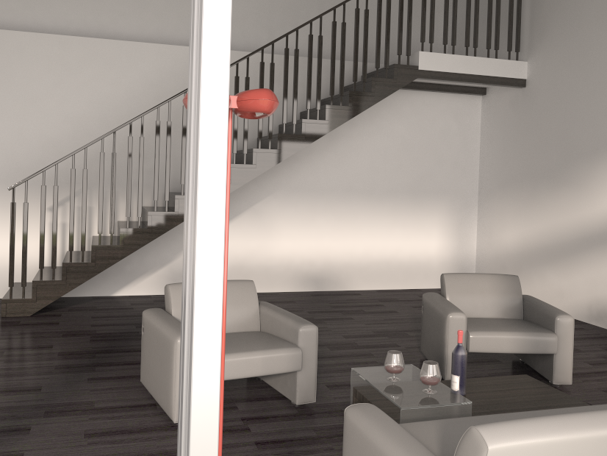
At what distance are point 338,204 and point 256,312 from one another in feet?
13.1

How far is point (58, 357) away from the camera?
17.0 feet

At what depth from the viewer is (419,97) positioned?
28.6 ft

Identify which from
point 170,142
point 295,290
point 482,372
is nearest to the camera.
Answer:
point 482,372

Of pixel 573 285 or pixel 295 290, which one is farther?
pixel 295 290

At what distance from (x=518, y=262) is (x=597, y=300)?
55.1 inches

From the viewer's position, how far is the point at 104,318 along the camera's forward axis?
21.5 feet

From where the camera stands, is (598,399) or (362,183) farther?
(362,183)

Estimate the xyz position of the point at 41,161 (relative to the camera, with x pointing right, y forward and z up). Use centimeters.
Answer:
(-298, 737, 76)

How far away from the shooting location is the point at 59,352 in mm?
5312

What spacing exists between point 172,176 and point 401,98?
10.5ft

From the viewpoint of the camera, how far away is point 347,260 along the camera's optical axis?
338 inches

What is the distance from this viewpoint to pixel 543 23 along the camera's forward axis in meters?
7.71

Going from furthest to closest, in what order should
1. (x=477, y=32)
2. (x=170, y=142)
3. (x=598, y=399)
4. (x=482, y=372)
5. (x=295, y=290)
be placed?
(x=295, y=290), (x=477, y=32), (x=170, y=142), (x=482, y=372), (x=598, y=399)

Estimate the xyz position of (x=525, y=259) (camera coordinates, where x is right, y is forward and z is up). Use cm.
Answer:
(275, 809, -38)

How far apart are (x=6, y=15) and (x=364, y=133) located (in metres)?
4.76

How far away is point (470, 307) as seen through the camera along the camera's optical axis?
210 inches

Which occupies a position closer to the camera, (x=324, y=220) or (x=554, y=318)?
(x=554, y=318)

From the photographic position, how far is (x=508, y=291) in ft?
17.6

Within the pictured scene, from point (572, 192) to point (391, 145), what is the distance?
240 centimetres

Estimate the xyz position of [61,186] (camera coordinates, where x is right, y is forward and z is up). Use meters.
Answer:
(-2.78, 7.46, 0.48)

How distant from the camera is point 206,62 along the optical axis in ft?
3.95

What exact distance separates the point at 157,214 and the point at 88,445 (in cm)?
353
